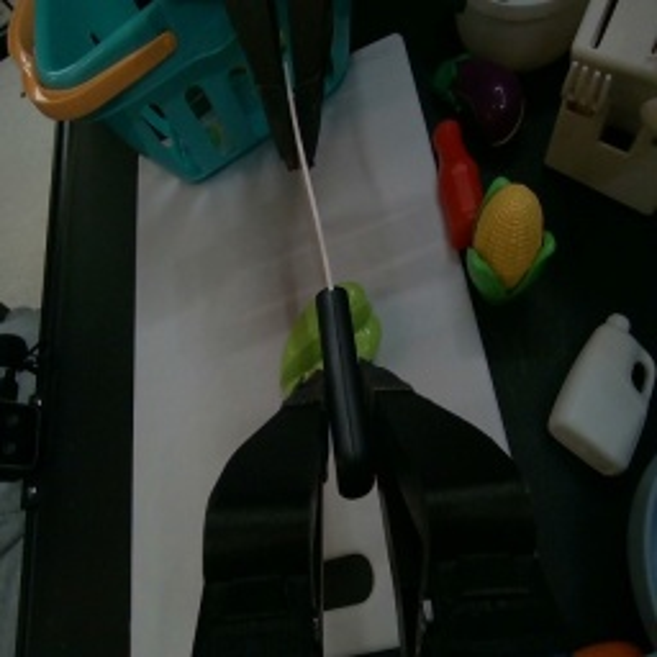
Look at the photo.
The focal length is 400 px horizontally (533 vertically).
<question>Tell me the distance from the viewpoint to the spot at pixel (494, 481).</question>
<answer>7.6 cm</answer>
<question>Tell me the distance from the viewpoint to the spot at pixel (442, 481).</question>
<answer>7.7 cm</answer>
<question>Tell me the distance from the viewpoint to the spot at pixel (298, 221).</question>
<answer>34.6 cm</answer>
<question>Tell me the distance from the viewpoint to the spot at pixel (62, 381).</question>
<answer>36.7 cm</answer>
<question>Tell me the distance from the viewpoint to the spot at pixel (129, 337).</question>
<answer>36.3 cm</answer>
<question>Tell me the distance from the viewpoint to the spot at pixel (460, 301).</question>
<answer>28.8 cm</answer>
